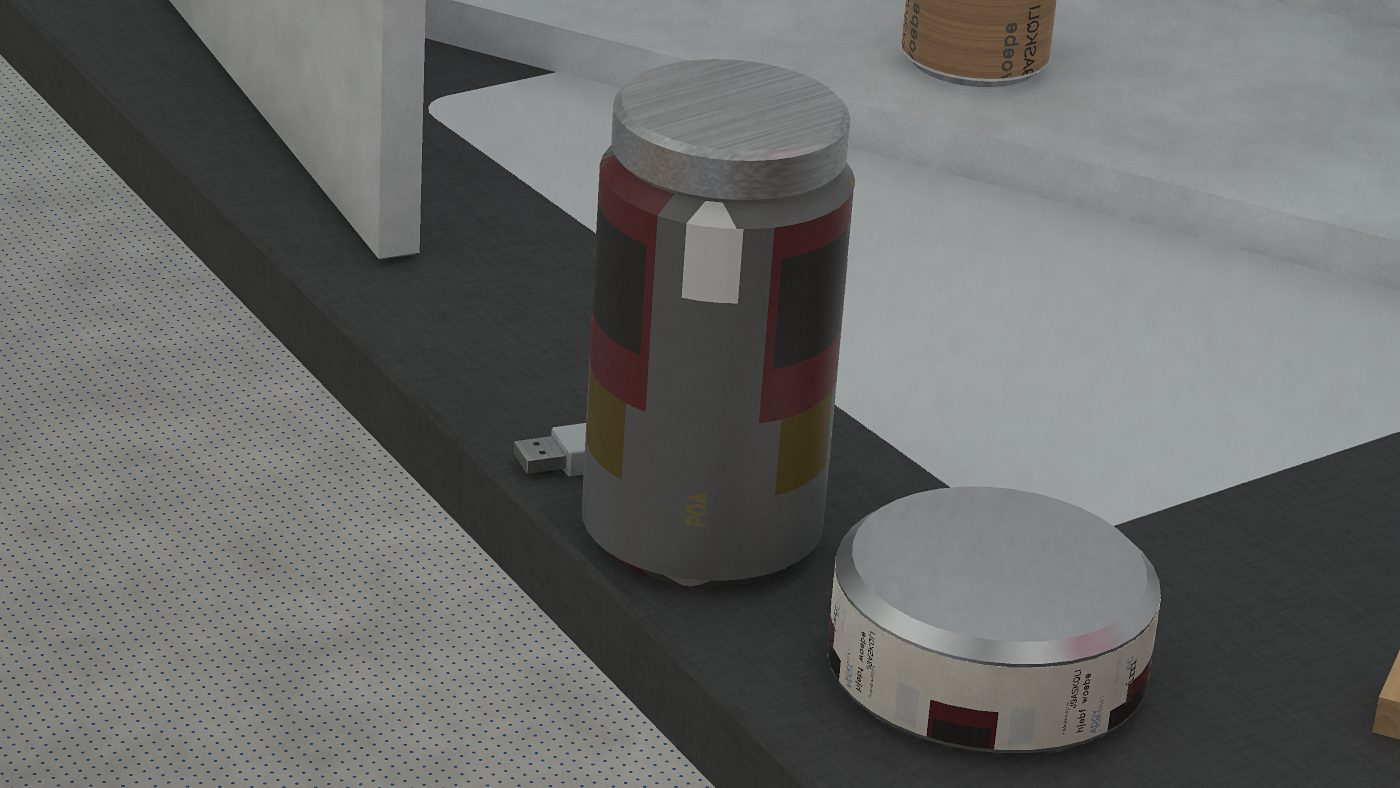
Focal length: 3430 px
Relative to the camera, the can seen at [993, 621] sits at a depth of 34.1 inches.
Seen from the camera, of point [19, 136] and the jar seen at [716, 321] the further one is point [19, 136].
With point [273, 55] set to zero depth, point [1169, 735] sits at -10.8 inches.
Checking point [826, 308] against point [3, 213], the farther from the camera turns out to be point [3, 213].
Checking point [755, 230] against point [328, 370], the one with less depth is point [755, 230].
